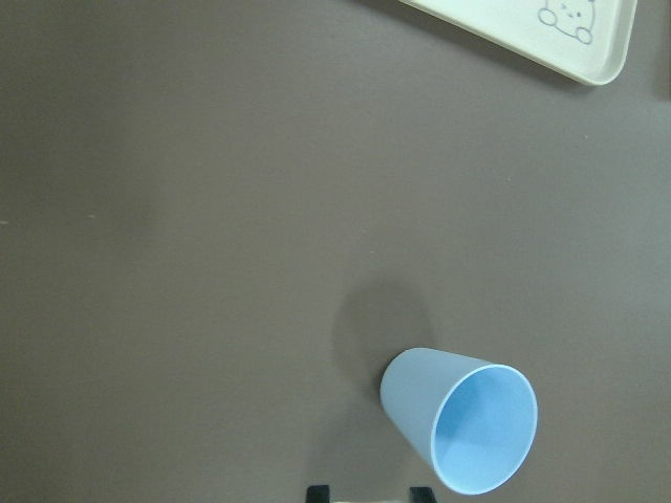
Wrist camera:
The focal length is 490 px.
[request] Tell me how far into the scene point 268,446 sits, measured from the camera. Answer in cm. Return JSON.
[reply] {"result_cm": 32.0}
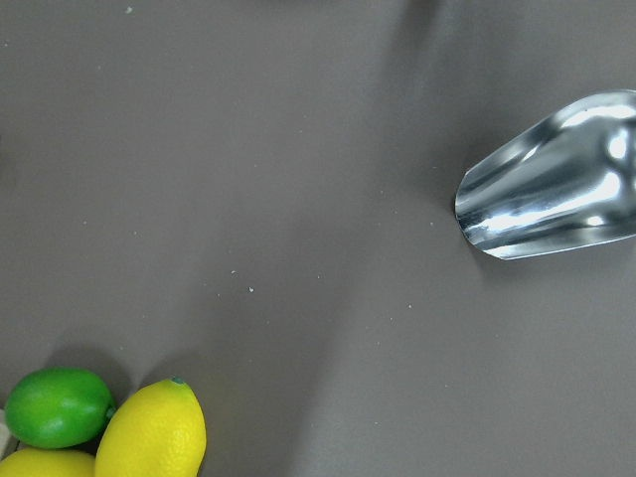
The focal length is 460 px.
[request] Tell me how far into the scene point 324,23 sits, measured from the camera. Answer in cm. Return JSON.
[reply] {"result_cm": 35.9}
